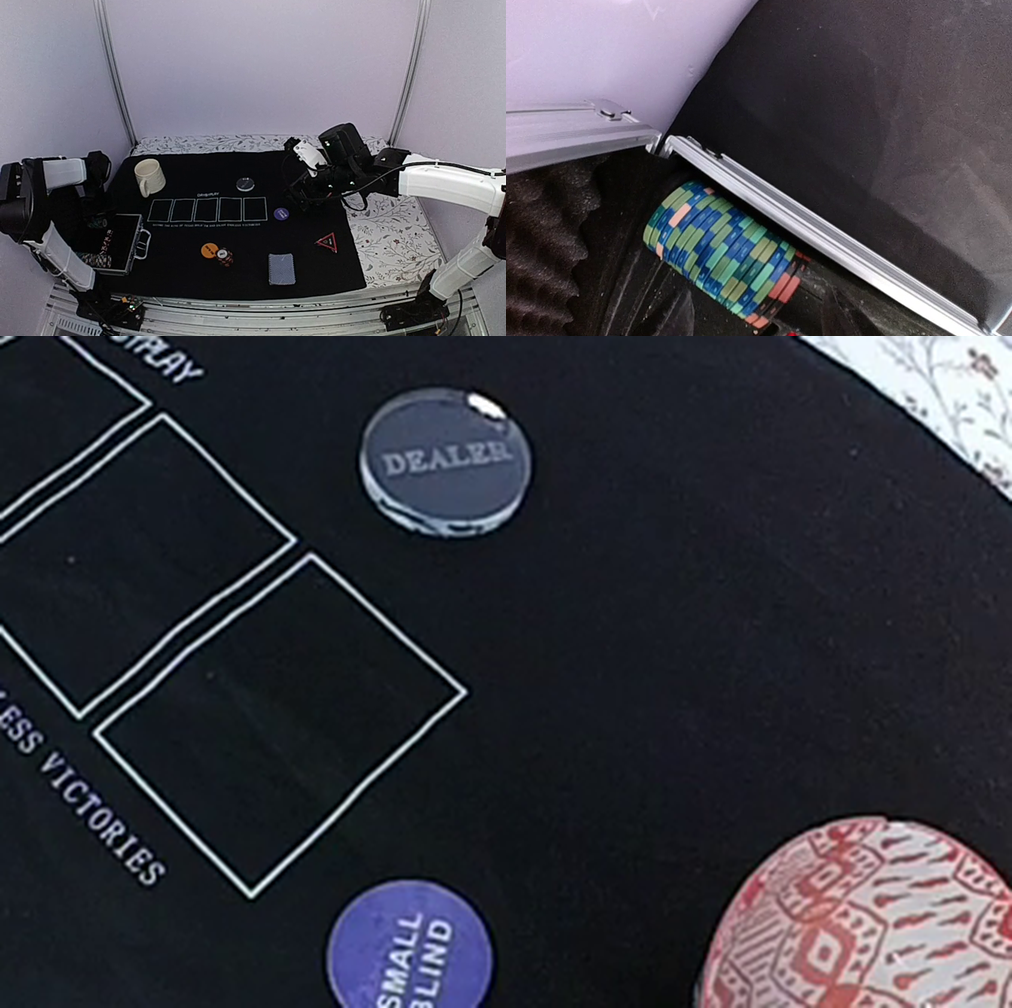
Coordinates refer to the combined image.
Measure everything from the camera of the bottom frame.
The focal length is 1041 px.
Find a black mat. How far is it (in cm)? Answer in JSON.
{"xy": [671, 657], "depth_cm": 34.1}
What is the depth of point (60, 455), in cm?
35.1
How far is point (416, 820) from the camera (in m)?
0.308
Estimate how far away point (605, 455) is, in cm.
37.4
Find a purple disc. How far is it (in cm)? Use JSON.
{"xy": [406, 957], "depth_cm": 28.8}
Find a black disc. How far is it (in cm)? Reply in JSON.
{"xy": [445, 465], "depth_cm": 35.9}
